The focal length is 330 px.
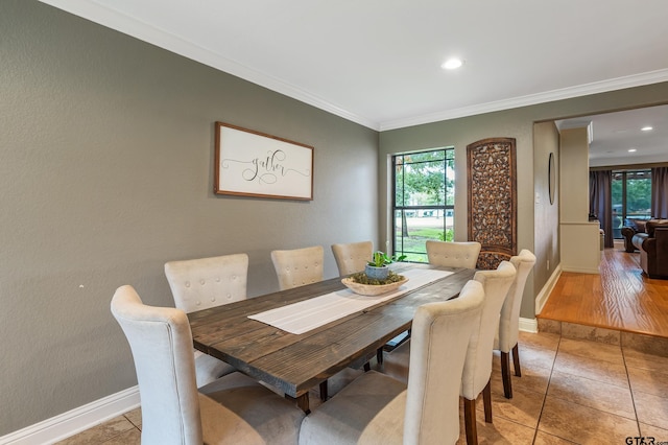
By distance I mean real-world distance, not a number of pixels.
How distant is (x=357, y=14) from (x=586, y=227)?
224 inches

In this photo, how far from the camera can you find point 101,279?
1981 mm

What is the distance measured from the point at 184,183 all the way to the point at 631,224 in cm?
1121

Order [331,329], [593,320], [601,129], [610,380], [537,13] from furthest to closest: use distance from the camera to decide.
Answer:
[601,129], [593,320], [610,380], [537,13], [331,329]

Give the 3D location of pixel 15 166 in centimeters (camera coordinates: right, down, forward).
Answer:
(-165, -29, 169)

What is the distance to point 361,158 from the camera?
417cm

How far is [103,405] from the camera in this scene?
198 centimetres

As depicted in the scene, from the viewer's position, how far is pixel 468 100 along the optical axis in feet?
11.5

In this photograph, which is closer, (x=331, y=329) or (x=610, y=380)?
(x=331, y=329)

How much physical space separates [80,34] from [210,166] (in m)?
1.04

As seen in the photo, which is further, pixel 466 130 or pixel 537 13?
pixel 466 130

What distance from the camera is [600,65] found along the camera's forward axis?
2686 mm

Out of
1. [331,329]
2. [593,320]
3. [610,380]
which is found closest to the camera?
[331,329]

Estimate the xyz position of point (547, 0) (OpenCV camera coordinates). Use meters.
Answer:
(1.23, -1.28, 1.88)

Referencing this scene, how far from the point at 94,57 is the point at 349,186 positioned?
2635 millimetres

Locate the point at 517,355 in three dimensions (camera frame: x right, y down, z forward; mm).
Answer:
(1380, 1003, 2457)

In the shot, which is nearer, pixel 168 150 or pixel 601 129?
pixel 168 150

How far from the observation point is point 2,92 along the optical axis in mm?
1648

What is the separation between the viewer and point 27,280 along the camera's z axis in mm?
1729

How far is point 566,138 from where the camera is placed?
5.65 meters

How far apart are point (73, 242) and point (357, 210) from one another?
287 centimetres

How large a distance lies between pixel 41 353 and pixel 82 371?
0.25 m

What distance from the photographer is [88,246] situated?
193cm
